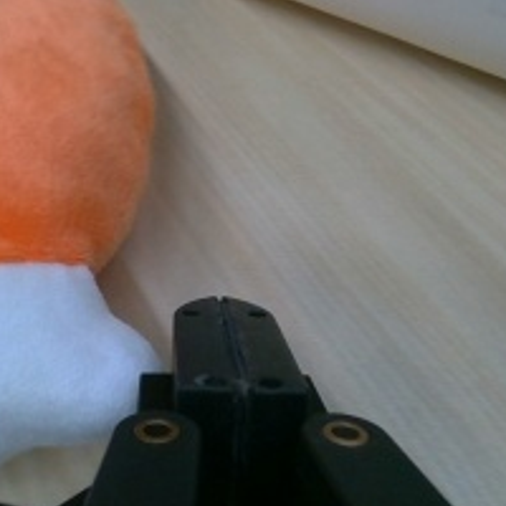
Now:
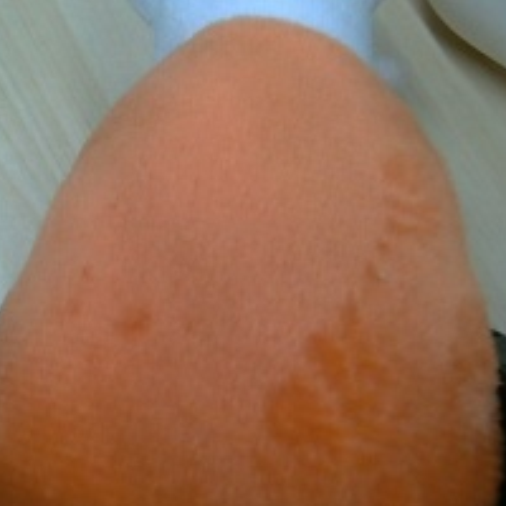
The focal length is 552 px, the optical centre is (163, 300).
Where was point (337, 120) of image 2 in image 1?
out of view
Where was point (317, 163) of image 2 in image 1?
out of view
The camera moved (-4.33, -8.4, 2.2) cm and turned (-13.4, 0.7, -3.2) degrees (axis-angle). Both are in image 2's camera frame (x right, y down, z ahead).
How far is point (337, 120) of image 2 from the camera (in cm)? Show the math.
Same point in image 1: out of view, so can't triangulate
Depth ≈ 6.9 cm
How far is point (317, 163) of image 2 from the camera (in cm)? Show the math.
Same point in image 1: out of view, so can't triangulate
Depth ≈ 6.5 cm
